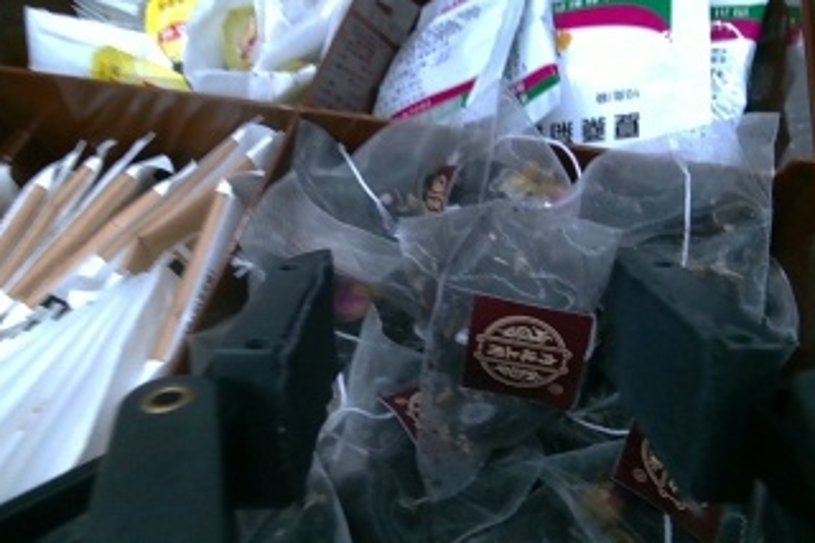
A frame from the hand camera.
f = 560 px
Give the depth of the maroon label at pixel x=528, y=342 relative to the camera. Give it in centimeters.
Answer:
Approx. 9.6cm
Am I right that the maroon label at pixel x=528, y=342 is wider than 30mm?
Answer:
No
